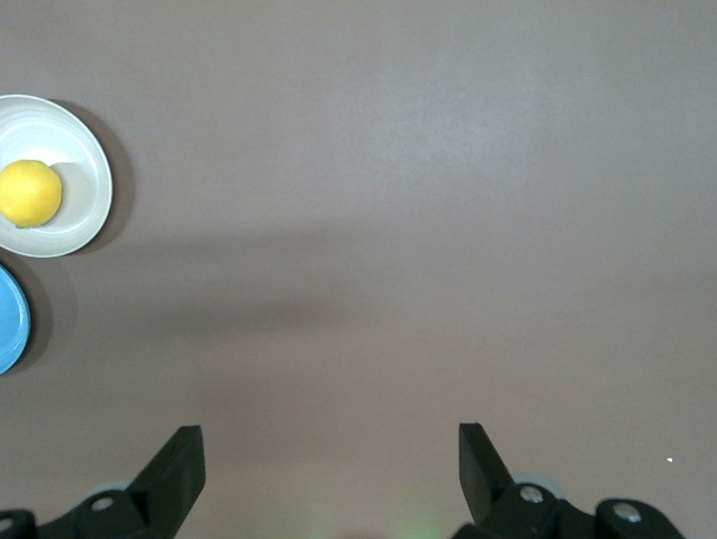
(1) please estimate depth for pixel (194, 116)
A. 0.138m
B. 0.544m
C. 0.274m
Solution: B. 0.544m
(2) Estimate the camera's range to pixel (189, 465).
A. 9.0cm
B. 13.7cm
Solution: B. 13.7cm
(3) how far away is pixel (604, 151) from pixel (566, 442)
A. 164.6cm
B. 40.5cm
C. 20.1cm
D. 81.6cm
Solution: B. 40.5cm
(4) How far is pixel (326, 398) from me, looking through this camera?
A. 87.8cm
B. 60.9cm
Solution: B. 60.9cm
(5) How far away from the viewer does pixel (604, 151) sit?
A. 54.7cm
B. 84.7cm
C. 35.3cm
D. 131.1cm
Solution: A. 54.7cm
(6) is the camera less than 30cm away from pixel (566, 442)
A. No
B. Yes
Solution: A. No
